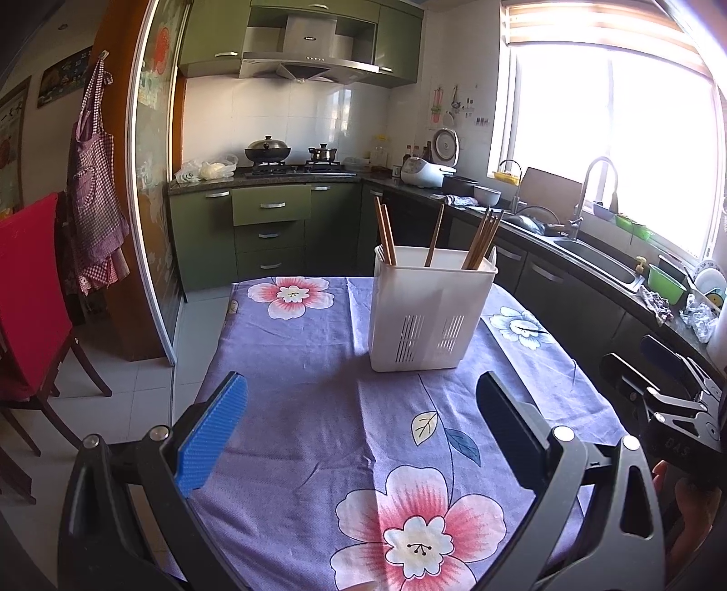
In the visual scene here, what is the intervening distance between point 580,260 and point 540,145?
0.99 meters

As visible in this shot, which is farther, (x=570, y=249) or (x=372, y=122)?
(x=372, y=122)

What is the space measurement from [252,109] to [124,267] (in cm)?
153.3

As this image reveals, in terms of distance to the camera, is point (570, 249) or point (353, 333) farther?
point (570, 249)

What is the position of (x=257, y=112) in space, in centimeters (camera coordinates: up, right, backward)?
(142.5, -79.6, -169.9)

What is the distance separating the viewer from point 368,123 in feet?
7.01

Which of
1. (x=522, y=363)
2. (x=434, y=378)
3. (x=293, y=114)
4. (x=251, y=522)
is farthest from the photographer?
(x=293, y=114)

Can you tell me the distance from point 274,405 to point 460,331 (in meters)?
0.25

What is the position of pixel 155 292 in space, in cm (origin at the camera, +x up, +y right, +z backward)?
(2.7, -95.9, -104.8)

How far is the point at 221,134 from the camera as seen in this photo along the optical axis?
1.66 m

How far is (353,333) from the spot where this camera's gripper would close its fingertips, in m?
0.31

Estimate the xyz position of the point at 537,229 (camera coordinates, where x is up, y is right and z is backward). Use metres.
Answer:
(0.298, 0.771, -1.026)

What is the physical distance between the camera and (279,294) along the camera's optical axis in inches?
20.51

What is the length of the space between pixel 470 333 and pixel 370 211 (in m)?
1.57

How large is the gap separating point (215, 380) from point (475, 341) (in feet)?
1.33

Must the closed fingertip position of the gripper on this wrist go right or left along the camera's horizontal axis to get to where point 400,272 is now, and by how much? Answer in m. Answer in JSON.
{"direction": "right", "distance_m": 0.040}

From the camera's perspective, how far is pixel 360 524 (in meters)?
0.19

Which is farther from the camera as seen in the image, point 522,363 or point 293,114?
point 293,114

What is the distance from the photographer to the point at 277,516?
0.613 feet

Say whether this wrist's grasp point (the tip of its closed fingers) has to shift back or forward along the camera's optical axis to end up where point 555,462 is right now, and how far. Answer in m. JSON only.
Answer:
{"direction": "back", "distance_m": 0.075}

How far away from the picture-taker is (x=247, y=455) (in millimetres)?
238

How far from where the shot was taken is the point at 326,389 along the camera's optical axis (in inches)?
13.14

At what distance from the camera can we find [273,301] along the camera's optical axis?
50.1cm

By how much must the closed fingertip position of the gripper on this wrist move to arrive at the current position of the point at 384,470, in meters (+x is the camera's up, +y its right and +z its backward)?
(-0.139, 0.023, -0.112)

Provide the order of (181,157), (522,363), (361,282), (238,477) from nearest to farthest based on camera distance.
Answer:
(238,477), (522,363), (361,282), (181,157)

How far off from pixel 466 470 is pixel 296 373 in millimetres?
241

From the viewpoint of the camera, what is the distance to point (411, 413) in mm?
311
